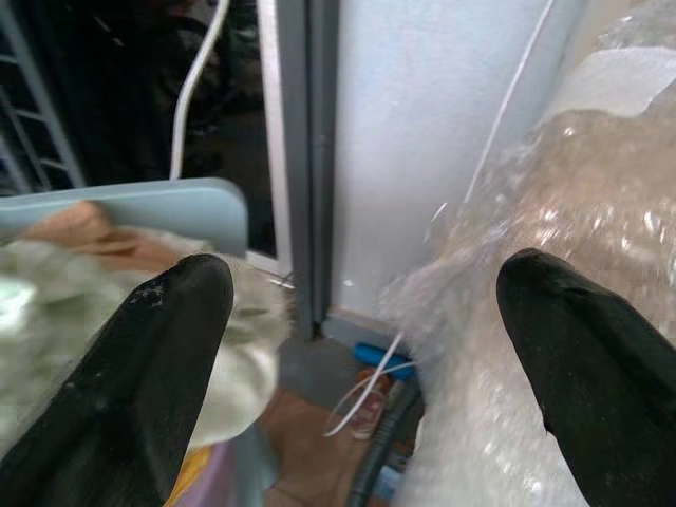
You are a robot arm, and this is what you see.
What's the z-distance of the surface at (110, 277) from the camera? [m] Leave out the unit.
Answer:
0.274
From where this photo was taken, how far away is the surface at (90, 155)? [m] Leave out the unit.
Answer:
1.145
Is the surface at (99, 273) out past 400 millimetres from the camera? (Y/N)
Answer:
N.
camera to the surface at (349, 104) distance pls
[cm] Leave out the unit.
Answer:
74.8
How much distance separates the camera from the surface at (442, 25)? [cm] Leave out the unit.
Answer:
61.6
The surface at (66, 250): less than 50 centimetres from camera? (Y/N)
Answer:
Y.
